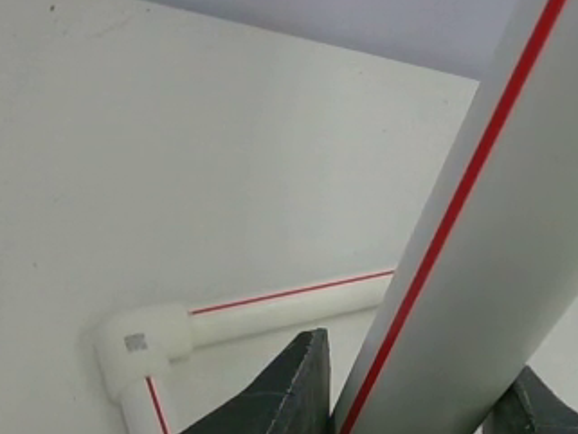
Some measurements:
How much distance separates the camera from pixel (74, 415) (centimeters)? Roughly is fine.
Approximately 38 cm
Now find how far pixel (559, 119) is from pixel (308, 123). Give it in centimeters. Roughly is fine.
Approximately 52 cm
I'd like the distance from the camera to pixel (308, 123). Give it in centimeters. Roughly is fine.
Approximately 59 cm
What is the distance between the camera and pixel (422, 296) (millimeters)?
Approximately 98 mm
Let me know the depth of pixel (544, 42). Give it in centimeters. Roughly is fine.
Approximately 7 cm
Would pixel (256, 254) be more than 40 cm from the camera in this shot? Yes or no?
Yes
